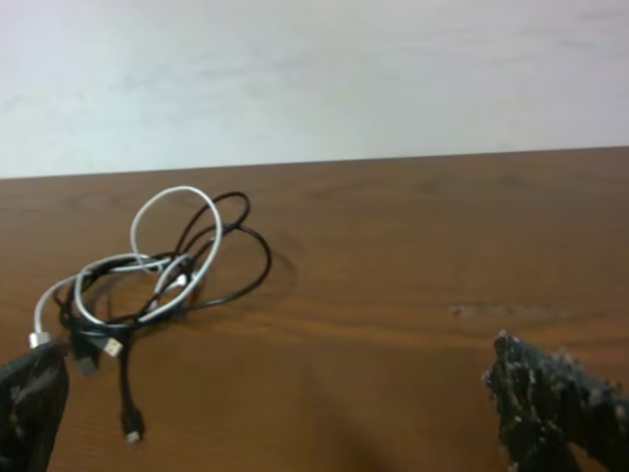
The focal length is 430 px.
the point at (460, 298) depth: 0.353 m.
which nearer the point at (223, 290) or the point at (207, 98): The point at (223, 290).
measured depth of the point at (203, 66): 0.562 m.
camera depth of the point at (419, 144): 0.568 m.
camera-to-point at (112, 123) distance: 0.637 m.
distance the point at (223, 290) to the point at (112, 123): 0.405 m.
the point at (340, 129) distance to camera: 0.574 m.
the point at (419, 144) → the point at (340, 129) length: 0.106 m.
